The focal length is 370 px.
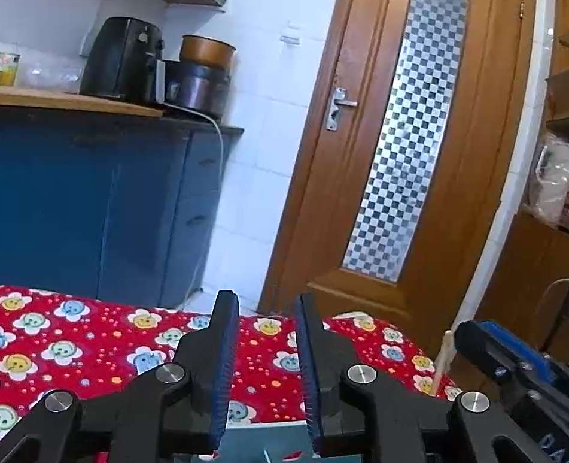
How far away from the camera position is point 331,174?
58.67 inches

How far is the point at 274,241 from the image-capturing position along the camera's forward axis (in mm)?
1610

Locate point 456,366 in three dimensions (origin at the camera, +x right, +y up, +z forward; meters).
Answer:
(0.721, -0.573, 1.365)

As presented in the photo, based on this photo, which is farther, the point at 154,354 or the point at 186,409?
the point at 154,354

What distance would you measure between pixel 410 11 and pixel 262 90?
72.5 cm

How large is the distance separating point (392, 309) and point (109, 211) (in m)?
1.209

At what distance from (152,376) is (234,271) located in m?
1.623

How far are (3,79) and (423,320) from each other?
1.796 meters

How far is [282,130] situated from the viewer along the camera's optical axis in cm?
149.7

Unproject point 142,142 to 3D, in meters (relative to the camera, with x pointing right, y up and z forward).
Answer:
(-0.375, 0.231, 0.908)

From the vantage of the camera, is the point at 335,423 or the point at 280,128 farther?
the point at 280,128

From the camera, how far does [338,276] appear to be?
1575 mm

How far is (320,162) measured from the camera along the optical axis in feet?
4.880

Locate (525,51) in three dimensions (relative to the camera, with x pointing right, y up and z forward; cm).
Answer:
(103.3, 73.5, 118.1)

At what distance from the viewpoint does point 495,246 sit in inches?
53.38

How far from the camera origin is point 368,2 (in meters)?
1.296

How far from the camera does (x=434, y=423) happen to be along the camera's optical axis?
0.229 feet

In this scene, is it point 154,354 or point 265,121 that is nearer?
point 154,354

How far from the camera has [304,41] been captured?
139.4cm

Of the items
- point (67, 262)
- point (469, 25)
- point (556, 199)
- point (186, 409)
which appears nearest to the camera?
point (186, 409)

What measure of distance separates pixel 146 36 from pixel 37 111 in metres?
0.614

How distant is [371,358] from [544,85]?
1418mm

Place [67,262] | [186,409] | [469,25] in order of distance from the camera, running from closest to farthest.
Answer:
[186,409] → [67,262] → [469,25]
